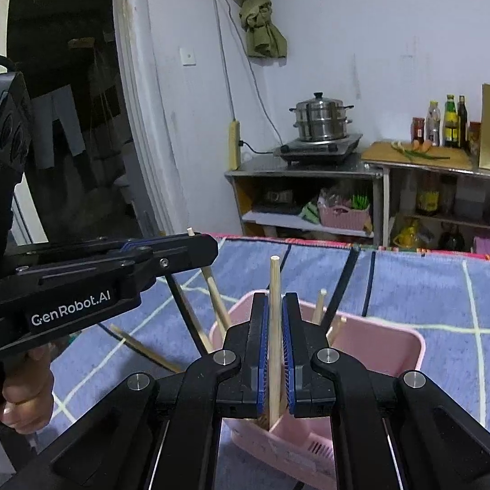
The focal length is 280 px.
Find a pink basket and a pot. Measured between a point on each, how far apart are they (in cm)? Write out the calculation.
Pink basket: at (337, 217), depth: about 116.6 cm
Pot: at (322, 119), depth: about 114.6 cm
Gap across the image: about 43.7 cm
Depth gap = 116.6 - 114.6 = 2.0 cm
Total distance = sqrt(gap across the image^2 + depth gap^2) = sqrt(43.7^2 + 2.0^2) = 43.7 cm
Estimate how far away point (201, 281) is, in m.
0.492
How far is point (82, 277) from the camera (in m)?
0.075
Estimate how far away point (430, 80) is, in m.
1.050
